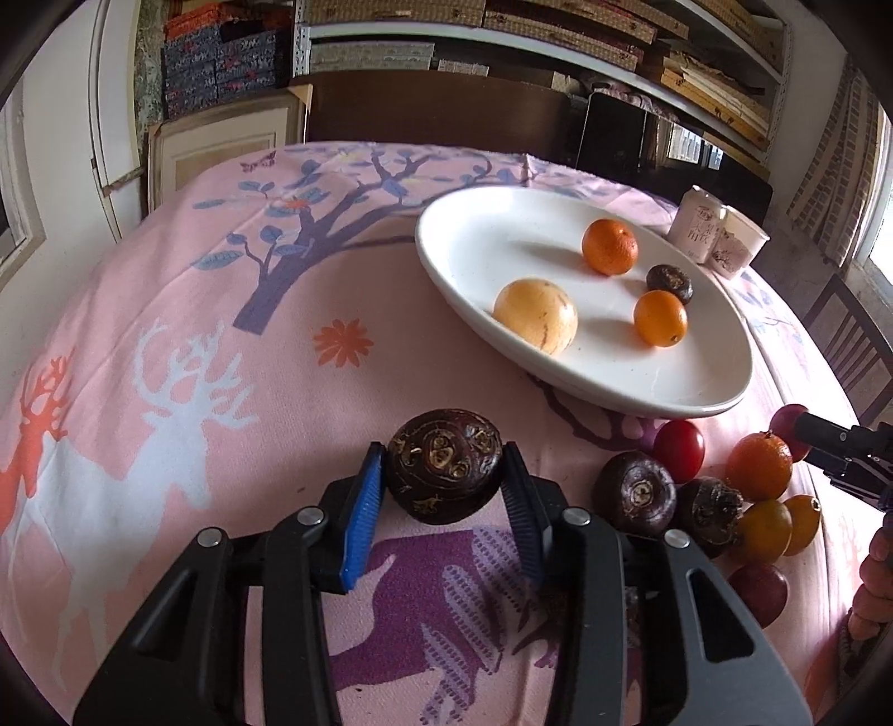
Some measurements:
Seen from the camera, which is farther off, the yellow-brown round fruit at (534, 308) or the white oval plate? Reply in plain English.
The farther one is the white oval plate.
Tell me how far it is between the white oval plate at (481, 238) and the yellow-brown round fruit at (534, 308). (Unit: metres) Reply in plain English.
approx 0.121m
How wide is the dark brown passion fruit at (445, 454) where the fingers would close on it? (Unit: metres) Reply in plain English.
The dark brown passion fruit at (445, 454): about 0.037m.
